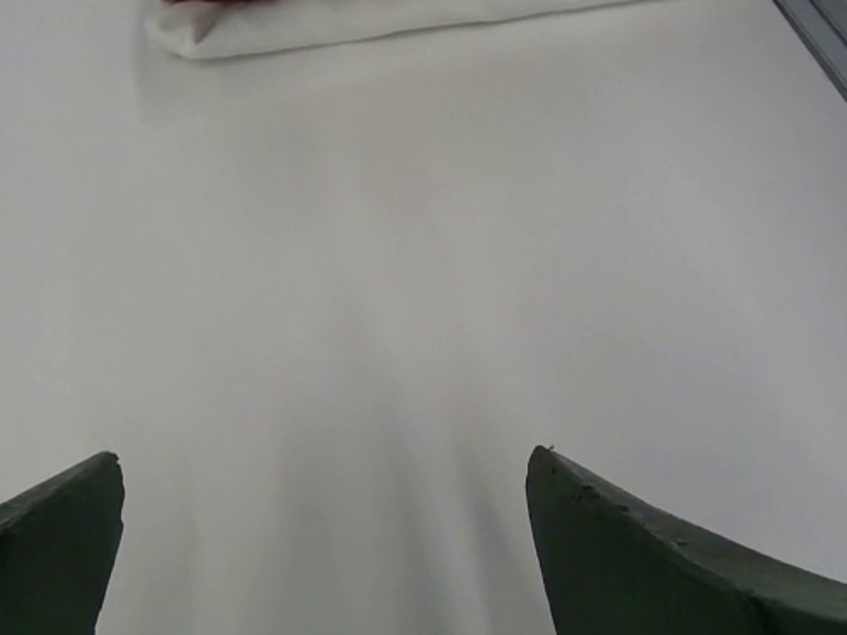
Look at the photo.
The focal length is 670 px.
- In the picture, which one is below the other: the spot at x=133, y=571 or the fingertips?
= the spot at x=133, y=571
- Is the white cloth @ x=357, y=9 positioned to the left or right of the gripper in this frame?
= right
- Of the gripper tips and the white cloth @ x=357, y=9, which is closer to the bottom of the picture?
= the gripper tips
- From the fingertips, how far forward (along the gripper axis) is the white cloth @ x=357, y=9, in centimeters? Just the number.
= 23.1
